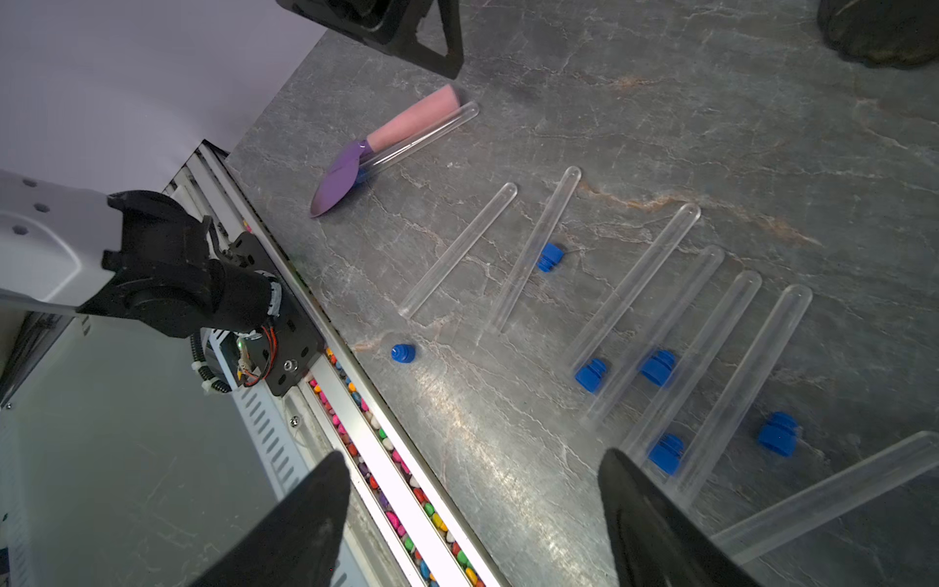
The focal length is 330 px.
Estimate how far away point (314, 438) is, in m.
0.308
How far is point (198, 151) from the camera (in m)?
0.507
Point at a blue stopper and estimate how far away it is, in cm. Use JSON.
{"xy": [777, 435], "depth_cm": 19.2}
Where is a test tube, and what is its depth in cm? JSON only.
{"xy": [438, 272], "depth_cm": 30.2}
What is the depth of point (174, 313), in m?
0.266
